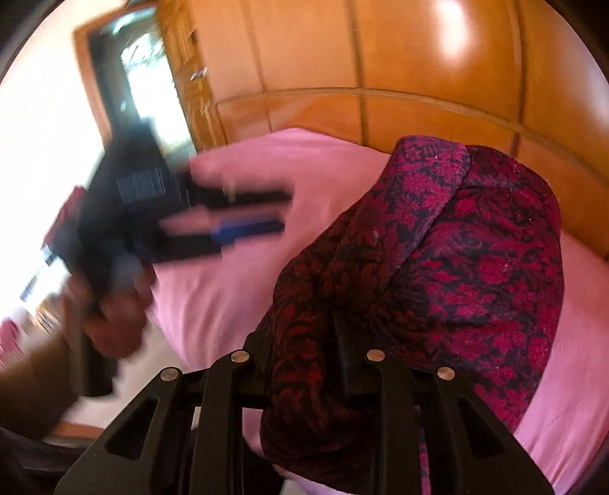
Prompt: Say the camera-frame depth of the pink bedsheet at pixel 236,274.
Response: 288mm.

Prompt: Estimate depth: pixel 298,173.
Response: 478mm.

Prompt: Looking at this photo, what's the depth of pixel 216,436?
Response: 46mm.

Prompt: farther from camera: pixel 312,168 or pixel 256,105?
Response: Pixel 256,105.

